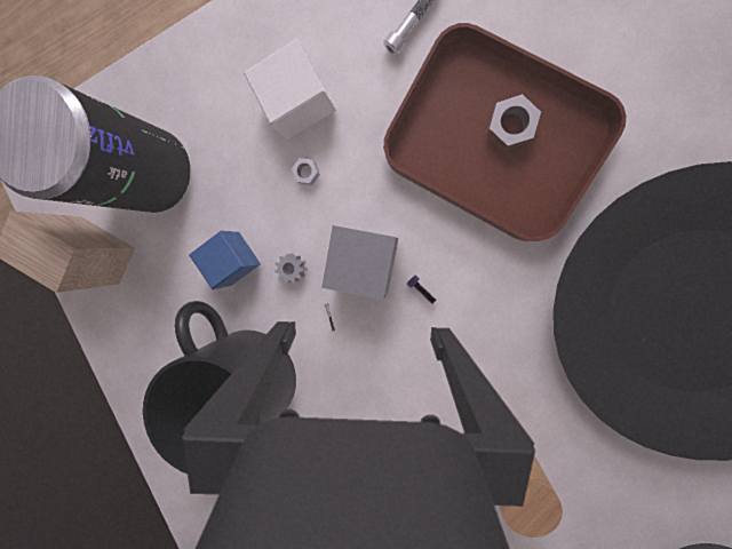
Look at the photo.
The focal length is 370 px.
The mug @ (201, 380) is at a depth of 13.0 inches.
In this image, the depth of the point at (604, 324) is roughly 11.2 inches.
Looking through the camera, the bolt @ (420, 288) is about 11.8 inches away.
